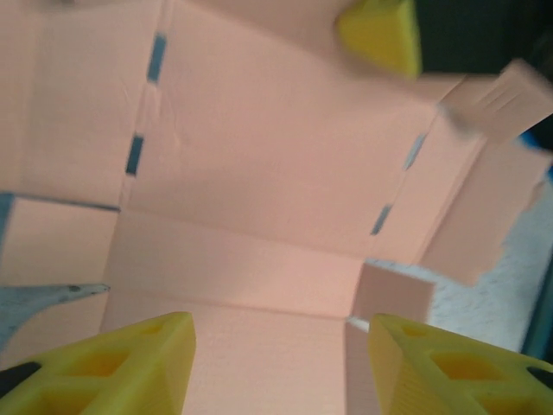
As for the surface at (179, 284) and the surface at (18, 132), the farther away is the surface at (179, 284).
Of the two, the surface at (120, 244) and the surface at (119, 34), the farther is the surface at (120, 244).
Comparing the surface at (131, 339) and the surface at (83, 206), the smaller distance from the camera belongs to the surface at (131, 339).
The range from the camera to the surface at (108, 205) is 0.163 m.
